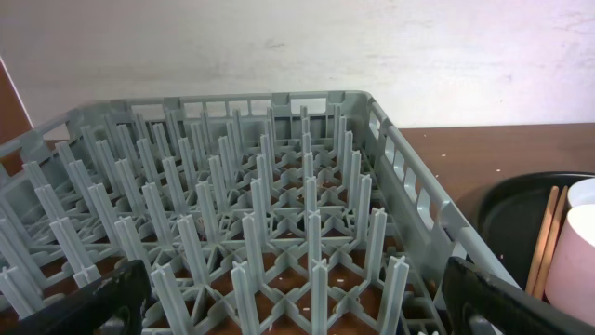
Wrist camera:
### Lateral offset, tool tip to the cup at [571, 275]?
21.5 cm to the right, approximately.

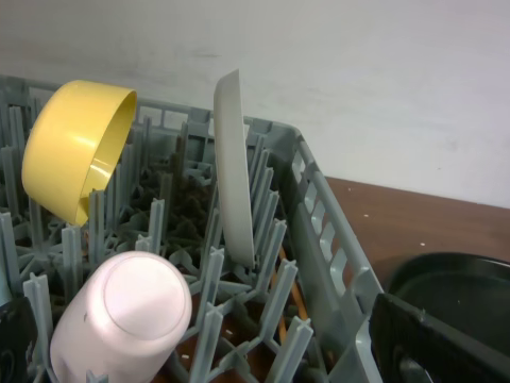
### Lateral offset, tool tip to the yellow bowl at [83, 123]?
7.9 cm to the left, approximately.

